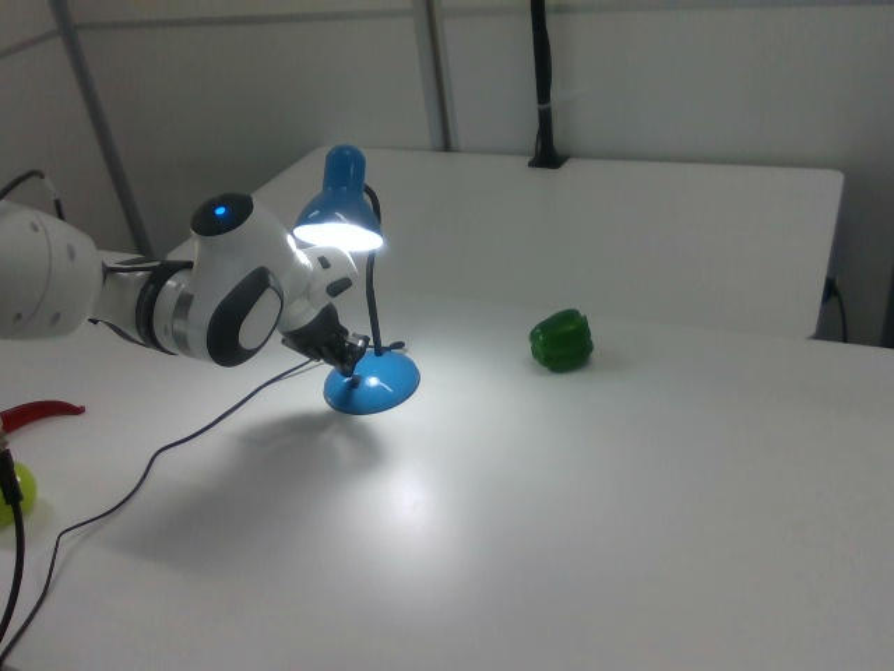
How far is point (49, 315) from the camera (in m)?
0.669
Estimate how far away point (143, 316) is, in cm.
90.2
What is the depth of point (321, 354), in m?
1.121
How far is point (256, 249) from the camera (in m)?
0.893
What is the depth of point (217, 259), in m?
0.874
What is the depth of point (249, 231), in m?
0.880
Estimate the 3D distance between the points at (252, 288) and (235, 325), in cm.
4.3
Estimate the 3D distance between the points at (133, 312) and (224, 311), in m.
0.112
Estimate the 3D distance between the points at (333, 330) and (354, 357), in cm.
6.0
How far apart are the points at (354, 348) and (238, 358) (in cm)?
22.3
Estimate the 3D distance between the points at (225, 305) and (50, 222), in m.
0.220
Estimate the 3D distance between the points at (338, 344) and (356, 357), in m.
0.032
